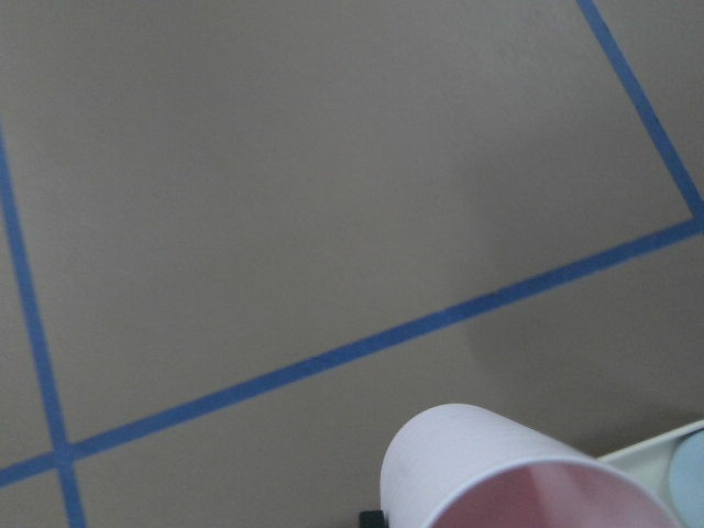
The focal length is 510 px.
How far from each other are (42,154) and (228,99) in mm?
129

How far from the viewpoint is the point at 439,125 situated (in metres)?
0.326

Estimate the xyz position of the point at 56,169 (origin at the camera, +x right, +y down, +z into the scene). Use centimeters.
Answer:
(-19.5, -6.4, 33.6)

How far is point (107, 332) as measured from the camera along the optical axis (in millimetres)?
308

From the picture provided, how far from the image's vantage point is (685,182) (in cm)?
30.8

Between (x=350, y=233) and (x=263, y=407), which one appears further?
(x=350, y=233)

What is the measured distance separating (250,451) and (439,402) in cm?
11.0

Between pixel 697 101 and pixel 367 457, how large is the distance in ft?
0.975

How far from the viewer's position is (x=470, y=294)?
11.82 inches

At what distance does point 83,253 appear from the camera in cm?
32.1

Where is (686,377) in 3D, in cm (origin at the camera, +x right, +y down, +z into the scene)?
(18.5, 6.1, 28.2)

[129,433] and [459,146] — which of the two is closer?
[129,433]

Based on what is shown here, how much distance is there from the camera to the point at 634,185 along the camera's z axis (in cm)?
30.9

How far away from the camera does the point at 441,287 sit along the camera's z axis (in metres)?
0.302

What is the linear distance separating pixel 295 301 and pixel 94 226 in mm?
140

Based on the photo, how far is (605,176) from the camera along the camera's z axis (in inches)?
12.27

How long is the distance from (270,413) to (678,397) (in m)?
0.226

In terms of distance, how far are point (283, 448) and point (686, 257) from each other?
257 mm

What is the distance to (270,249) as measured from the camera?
0.314m

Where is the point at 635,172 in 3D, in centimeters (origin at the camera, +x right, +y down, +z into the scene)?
(17.2, -5.8, 31.1)
